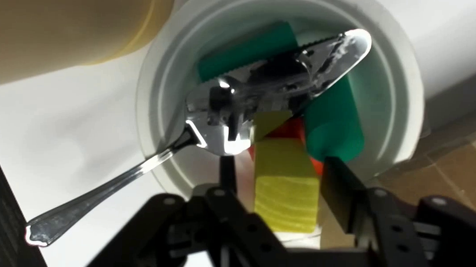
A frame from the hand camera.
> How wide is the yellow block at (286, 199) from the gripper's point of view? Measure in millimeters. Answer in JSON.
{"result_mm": 28}
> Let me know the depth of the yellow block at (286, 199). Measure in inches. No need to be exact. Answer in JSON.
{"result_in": 6}
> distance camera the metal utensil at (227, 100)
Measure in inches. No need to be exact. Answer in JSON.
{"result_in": 7}
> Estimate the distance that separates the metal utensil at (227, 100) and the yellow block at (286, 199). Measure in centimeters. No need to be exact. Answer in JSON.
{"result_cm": 7}
